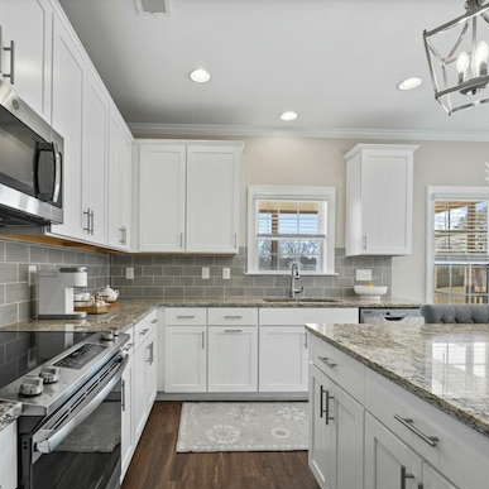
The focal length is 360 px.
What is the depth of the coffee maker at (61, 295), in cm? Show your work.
Edges: (61, 265), (61, 319)
Actual span ≈ 30.7 cm
Span in pixels = 319 - 265 = 54 px
Distance from the camera = focal length · actual span / span in pixels = 360 · 30.7 / 54 = 204.7 cm
